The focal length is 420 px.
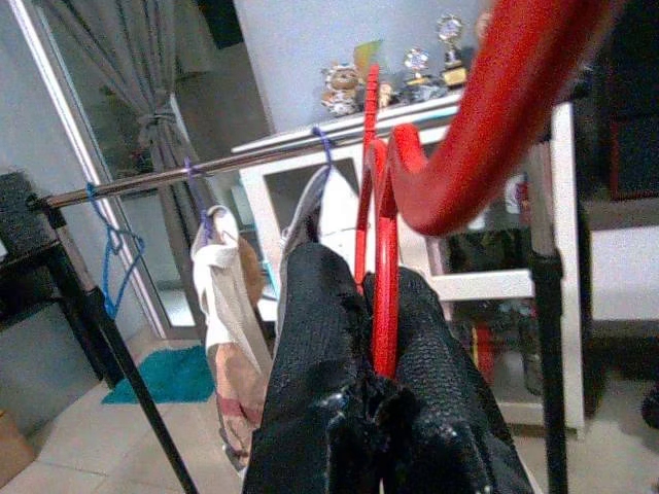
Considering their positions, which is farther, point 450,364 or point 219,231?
point 219,231

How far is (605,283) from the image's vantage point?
0.875 meters

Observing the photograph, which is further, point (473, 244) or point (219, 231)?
point (473, 244)

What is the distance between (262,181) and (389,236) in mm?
962

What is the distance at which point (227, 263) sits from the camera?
1.847 feet

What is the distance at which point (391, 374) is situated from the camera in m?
0.064

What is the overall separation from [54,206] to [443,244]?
2.537ft

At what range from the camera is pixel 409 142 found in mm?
66

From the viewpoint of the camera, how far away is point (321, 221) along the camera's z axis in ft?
1.531

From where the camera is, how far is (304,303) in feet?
0.235

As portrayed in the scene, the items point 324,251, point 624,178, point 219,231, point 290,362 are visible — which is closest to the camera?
point 290,362

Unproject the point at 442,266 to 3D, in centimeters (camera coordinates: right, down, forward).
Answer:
(26.1, 5.6, 97.4)

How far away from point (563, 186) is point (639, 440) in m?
0.666

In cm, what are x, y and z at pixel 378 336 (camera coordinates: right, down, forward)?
(0.8, 1.5, 6.6)

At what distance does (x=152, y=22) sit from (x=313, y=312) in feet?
5.287

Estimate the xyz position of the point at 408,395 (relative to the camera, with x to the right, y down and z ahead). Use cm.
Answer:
(1.1, 2.2, 6.0)

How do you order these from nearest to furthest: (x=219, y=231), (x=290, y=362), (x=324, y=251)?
1. (x=290, y=362)
2. (x=324, y=251)
3. (x=219, y=231)

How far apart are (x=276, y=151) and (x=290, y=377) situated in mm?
446

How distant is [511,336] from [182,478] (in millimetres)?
797

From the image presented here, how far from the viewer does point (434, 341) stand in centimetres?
6.7

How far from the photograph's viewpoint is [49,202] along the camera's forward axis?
698mm

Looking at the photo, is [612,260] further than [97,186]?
Yes

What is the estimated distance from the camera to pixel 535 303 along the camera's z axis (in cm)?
49.3
